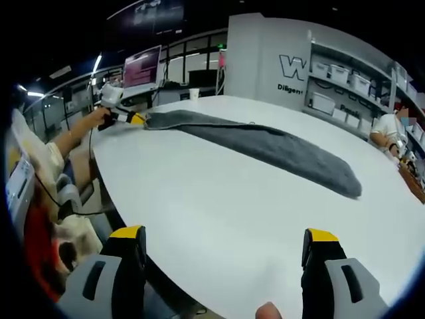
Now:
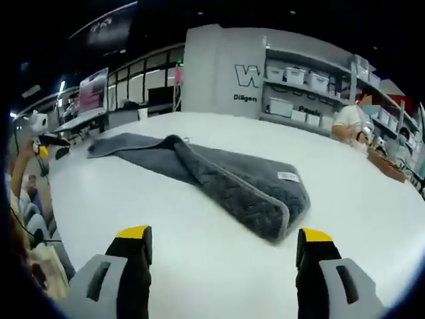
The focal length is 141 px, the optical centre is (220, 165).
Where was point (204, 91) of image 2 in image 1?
[248, 78]
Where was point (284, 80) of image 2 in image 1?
[328, 77]
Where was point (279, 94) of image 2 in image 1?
[322, 90]
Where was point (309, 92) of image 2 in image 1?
[352, 92]
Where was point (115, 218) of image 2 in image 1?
[217, 193]
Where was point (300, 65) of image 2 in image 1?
[344, 64]
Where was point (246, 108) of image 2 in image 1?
[289, 99]
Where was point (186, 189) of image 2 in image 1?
[273, 171]
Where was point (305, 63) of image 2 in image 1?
[348, 62]
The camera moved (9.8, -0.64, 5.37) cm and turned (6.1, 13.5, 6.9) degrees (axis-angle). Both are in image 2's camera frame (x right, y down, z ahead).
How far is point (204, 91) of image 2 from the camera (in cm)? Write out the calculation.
Match in image 1: (248, 78)
Lens distortion: too large to triangulate
Depth ≈ 253.5 cm
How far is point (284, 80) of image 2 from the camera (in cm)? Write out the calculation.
Match in image 1: (328, 77)
Lens distortion: too large to triangulate
Depth ≈ 172.2 cm
